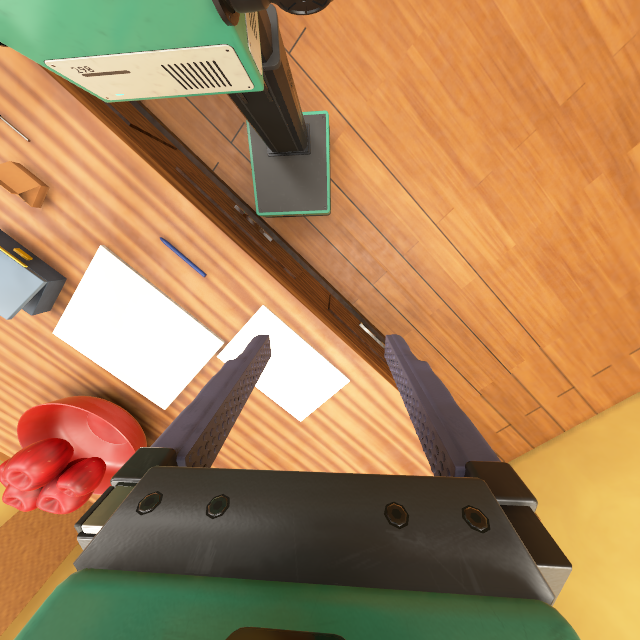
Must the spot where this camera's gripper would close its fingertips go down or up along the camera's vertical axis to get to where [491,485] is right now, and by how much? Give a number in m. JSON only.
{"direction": "down", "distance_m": 0.025}

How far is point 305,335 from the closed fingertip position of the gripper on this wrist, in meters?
0.545

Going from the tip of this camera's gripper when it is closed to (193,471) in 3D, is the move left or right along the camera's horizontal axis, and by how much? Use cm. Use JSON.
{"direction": "left", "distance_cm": 3.6}

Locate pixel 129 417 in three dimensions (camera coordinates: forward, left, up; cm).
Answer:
(79.1, 64.2, -32.8)

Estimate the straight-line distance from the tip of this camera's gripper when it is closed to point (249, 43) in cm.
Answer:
37.4

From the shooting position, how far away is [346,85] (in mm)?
1241

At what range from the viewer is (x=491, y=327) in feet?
5.394

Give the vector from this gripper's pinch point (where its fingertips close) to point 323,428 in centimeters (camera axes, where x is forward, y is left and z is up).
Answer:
(66.1, -0.7, -36.5)

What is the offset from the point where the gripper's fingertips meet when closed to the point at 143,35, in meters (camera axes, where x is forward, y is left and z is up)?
(0.075, 0.187, 0.312)

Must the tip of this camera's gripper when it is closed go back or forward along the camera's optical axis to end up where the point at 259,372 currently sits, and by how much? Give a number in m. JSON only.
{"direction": "back", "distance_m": 0.022}

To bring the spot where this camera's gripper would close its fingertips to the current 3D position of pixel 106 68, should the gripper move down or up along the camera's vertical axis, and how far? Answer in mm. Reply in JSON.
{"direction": "up", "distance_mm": 324}

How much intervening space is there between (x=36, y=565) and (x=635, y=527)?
4.455m

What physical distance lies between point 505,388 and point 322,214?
186.4 centimetres

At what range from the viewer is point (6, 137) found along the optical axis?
57.6cm

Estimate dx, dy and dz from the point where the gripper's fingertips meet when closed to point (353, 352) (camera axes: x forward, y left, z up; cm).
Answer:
(55.2, -9.8, -8.2)

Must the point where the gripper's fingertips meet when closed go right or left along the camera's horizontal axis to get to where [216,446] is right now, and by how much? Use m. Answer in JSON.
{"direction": "left", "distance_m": 0.045}

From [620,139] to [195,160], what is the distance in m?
2.297

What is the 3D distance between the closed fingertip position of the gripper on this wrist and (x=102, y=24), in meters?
0.380

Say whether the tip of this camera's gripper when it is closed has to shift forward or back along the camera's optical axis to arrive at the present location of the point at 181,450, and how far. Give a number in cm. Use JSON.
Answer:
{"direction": "back", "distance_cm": 9.1}

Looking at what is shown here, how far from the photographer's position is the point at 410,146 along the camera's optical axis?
4.314ft
